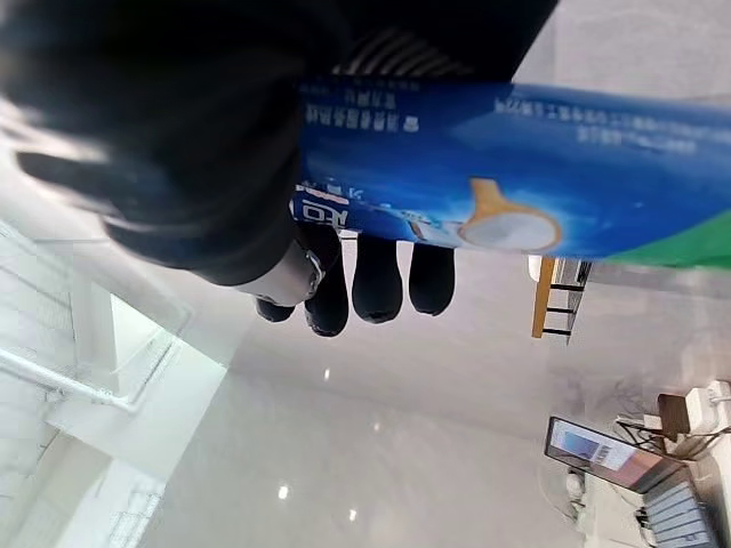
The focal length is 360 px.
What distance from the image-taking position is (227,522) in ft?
5.25

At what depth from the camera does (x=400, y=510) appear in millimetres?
1392

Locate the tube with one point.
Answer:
[515, 182]

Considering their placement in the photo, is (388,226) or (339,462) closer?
(388,226)

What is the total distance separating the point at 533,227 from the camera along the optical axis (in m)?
0.09

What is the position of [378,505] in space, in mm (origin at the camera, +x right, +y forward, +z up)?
(123, 1429, -847)

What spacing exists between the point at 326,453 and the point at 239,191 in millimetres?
1715

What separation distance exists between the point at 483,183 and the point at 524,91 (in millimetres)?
21

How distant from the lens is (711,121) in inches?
2.87

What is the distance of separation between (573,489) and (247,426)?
141.2 cm

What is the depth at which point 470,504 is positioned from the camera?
1321 mm

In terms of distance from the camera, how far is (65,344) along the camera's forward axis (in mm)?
1829

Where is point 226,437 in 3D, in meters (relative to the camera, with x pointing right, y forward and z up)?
(-0.618, 1.840, -0.746)

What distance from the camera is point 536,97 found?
0.08 metres

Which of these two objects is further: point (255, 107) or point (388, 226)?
point (388, 226)

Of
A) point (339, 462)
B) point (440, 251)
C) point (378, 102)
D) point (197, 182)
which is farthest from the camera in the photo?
point (339, 462)

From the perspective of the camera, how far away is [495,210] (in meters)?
0.09

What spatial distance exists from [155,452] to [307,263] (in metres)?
2.35
